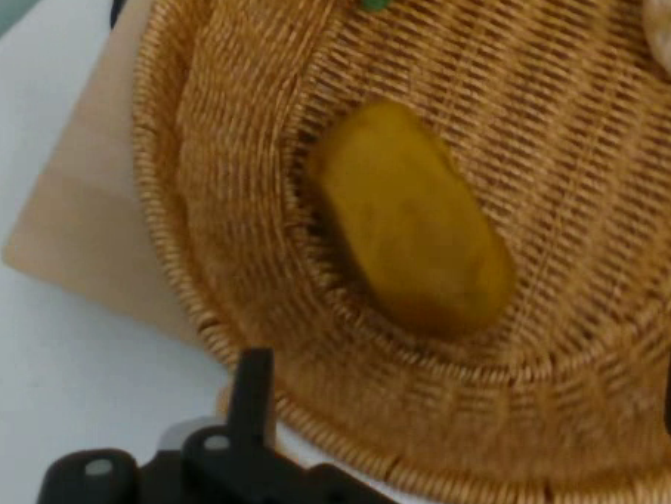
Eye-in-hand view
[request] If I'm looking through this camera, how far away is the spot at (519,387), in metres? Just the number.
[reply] 0.343
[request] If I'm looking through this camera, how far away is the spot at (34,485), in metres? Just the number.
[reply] 0.369
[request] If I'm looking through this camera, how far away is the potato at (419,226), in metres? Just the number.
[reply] 0.316
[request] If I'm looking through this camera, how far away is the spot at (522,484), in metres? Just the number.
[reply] 0.290
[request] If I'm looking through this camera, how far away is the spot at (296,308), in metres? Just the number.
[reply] 0.351
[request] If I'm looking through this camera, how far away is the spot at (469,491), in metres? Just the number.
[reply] 0.287
